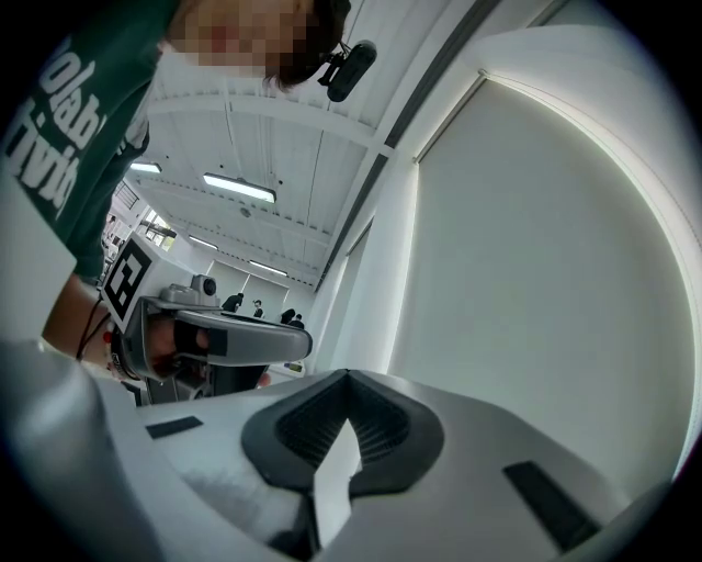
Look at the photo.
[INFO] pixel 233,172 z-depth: 1769 mm
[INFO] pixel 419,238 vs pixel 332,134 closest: Pixel 419,238
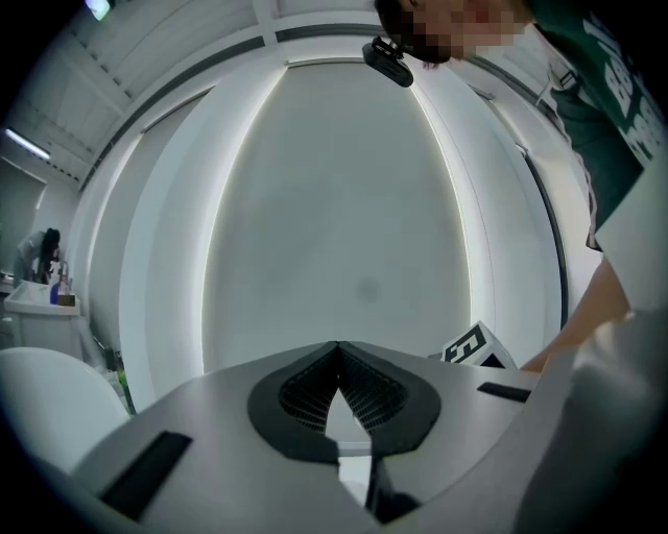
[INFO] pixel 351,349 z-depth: 93 mm
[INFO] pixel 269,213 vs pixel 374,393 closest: Pixel 374,393
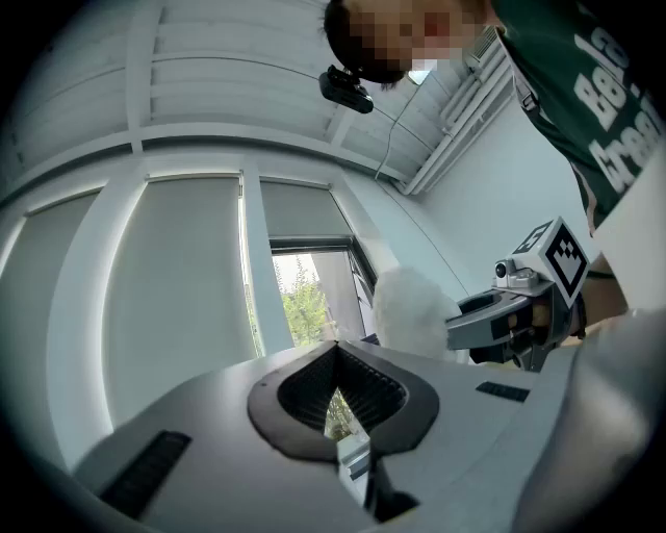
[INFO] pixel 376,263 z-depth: 1150 mm
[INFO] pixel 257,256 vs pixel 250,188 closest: Pixel 257,256
